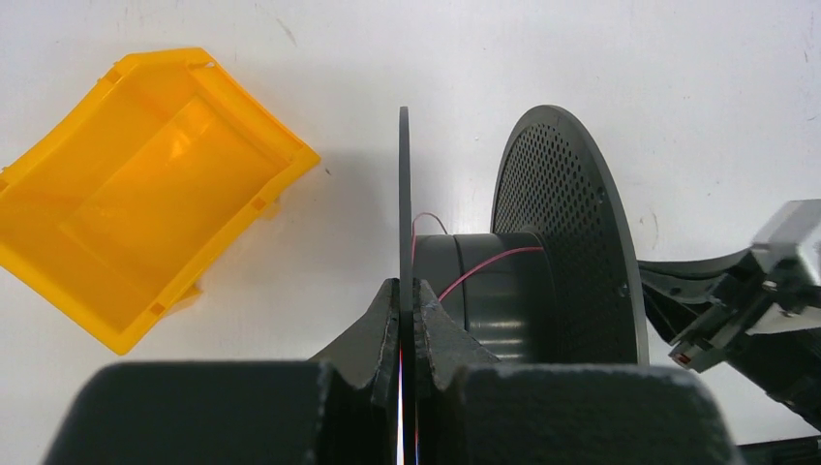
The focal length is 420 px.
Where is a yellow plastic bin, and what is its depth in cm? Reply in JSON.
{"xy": [167, 162], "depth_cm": 32.4}
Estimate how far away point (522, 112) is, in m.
0.38
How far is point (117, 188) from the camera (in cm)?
31.7
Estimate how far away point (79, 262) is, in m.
0.29
